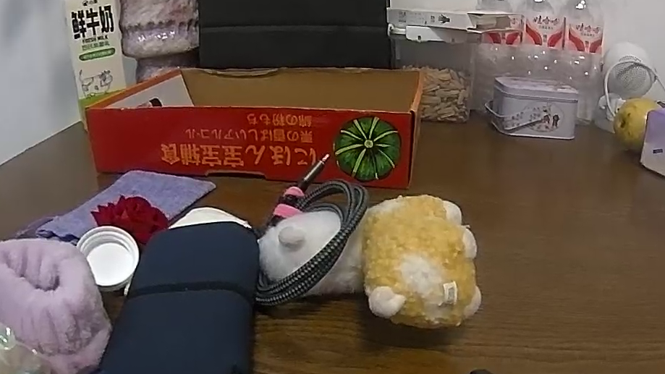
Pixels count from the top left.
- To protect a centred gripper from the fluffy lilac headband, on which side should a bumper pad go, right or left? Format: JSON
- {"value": "left"}
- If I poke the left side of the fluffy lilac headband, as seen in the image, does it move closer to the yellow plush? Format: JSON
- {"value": "yes"}
